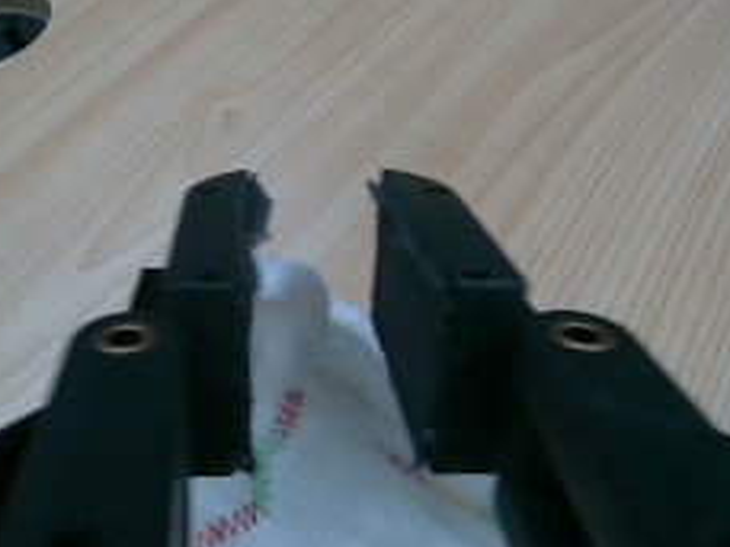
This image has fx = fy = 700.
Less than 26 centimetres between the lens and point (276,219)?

Yes.

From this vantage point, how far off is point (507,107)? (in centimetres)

21.5 centimetres.

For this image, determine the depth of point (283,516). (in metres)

0.143 metres.

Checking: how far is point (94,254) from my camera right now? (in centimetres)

17.1 centimetres.

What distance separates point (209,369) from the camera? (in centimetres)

7.4 centimetres.

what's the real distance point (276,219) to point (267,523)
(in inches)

3.1 inches.

